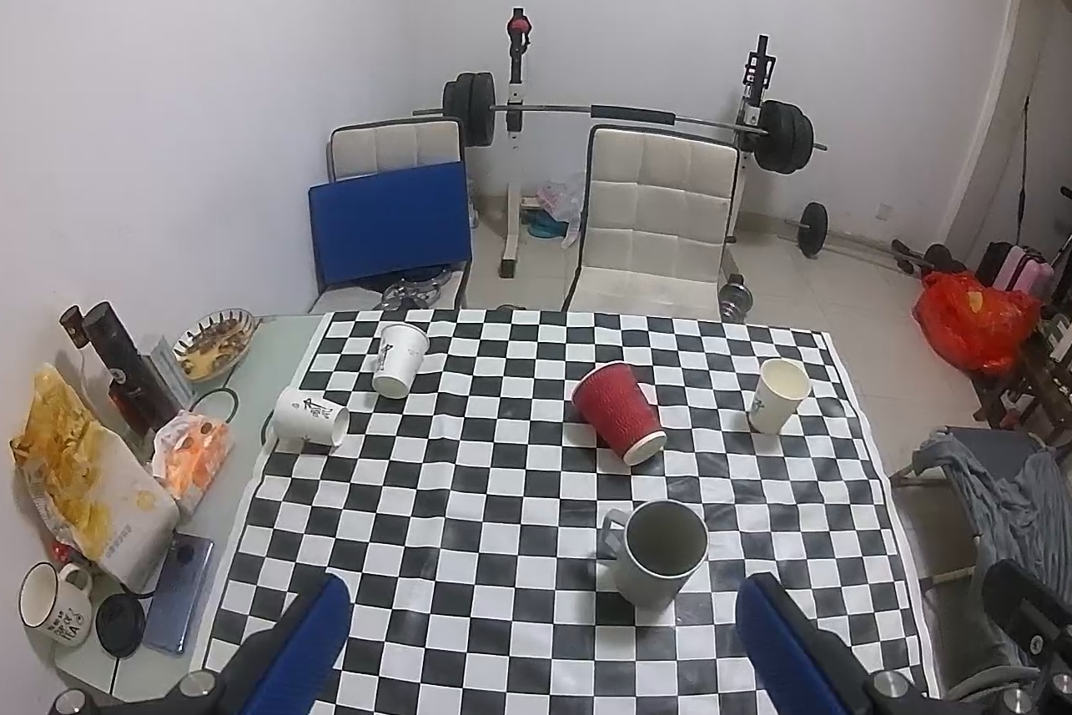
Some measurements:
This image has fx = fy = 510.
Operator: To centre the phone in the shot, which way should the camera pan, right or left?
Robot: Left
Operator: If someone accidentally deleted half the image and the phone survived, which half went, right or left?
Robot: Right
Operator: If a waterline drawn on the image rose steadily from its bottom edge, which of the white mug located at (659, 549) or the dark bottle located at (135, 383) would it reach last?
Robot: The dark bottle
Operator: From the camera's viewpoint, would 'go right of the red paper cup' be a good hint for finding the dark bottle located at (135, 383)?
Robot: No
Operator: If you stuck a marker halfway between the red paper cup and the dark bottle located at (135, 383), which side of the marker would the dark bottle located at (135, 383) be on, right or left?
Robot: Left
